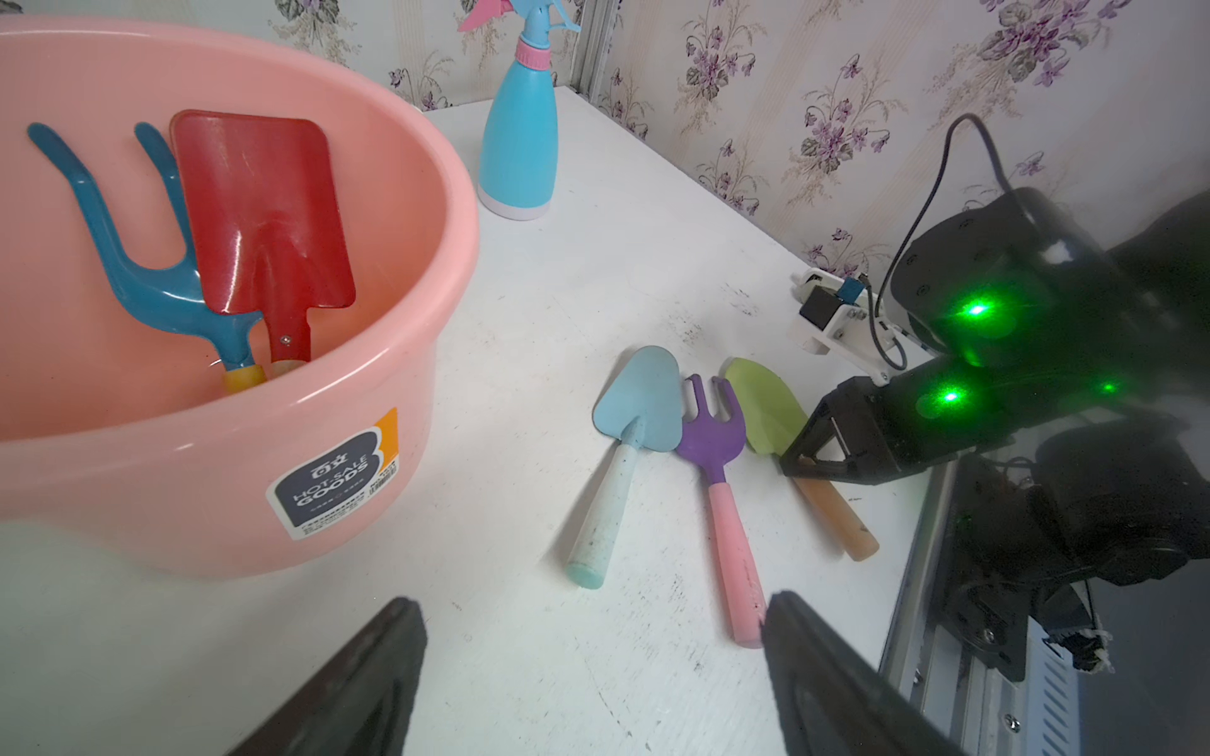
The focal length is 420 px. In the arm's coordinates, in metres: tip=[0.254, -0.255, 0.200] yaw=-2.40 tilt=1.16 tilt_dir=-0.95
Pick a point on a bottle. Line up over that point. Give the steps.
Bottle: pixel (518, 161)
Spot straight below the gripper: (510, 687)
Error right in the picture ≈ -0.049 m
Error up in the picture ≈ 0.404 m
Picture right, in the arm's axes = (cos(yaw), sin(yaw)) = (cos(-2.40), sin(-2.40)) = (-0.737, -0.675)
Picture up, in the arm's axes = (-sin(yaw), cos(yaw)) = (0.675, -0.737)
Move = error right × picture right + error up × picture up = -0.049 × (-0.737, -0.675) + 0.404 × (0.675, -0.737) = (0.309, -0.265) m
Target = tip + move = (0.254, -0.255) + (0.309, -0.265) = (0.563, -0.520) m
Distance to move = √(0.309² + (-0.265)²) = 0.407 m
Lined up before moving (within 0.02 m)? 0.407 ≥ 0.02, so no
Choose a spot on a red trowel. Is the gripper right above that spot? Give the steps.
Red trowel: pixel (254, 161)
Spot straight below the gripper: (510, 687)
Error right in the picture ≈ -0.168 m
Error up in the picture ≈ 0.192 m
Picture right, in the arm's axes = (cos(yaw), sin(yaw)) = (cos(-2.40), sin(-2.40)) = (-0.737, -0.675)
Picture up, in the arm's axes = (-sin(yaw), cos(yaw)) = (0.675, -0.737)
Move = error right × picture right + error up × picture up = -0.168 × (-0.737, -0.675) + 0.192 × (0.675, -0.737) = (0.253, -0.028) m
Target = tip + move = (0.254, -0.255) + (0.253, -0.028) = (0.507, -0.283) m
Distance to move = √(0.253² + (-0.028)²) = 0.255 m
Lined up (within 0.02 m)? 0.255 ≥ 0.02, so no
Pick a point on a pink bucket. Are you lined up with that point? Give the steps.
Pink bucket: pixel (140, 465)
Spot straight below the gripper: (510, 687)
Error right in the picture ≈ -0.106 m
Error up in the picture ≈ 0.025 m
Picture right, in the arm's axes = (cos(yaw), sin(yaw)) = (cos(-2.40), sin(-2.40)) = (-0.737, -0.675)
Picture up, in the arm's axes = (-sin(yaw), cos(yaw)) = (0.675, -0.737)
Move = error right × picture right + error up × picture up = -0.106 × (-0.737, -0.675) + 0.025 × (0.675, -0.737) = (0.095, 0.053) m
Target = tip + move = (0.254, -0.255) + (0.095, 0.053) = (0.349, -0.202) m
Distance to move = √(0.095² + 0.053²) = 0.109 m
Lined up (within 0.02 m)? 0.109 ≥ 0.02, so no
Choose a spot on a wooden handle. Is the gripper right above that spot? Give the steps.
Wooden handle: pixel (846, 526)
Spot straight below the gripper: (510, 687)
Error right in the picture ≈ 0.252 m
Error up in the picture ≈ 0.102 m
Picture right, in the arm's axes = (cos(yaw), sin(yaw)) = (cos(-2.40), sin(-2.40)) = (-0.737, -0.675)
Picture up, in the arm's axes = (-sin(yaw), cos(yaw)) = (0.675, -0.737)
Move = error right × picture right + error up × picture up = 0.252 × (-0.737, -0.675) + 0.102 × (0.675, -0.737) = (-0.117, -0.245) m
Target = tip + move = (0.254, -0.255) + (-0.117, -0.245) = (0.137, -0.500) m
Distance to move = √((-0.117)² + (-0.245)²) = 0.272 m
Lined up (within 0.02 m)? 0.272 ≥ 0.02, so no
